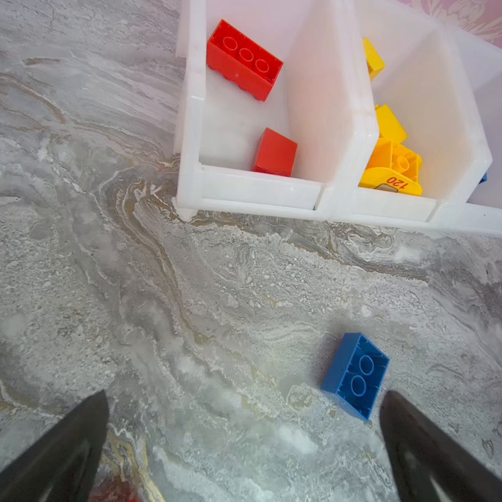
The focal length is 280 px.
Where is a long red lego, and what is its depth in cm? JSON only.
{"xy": [237, 56], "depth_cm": 24.6}
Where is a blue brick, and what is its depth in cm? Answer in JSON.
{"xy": [357, 370], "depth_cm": 21.0}
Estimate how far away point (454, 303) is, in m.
0.292
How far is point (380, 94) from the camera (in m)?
0.320
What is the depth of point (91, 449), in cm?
8.5
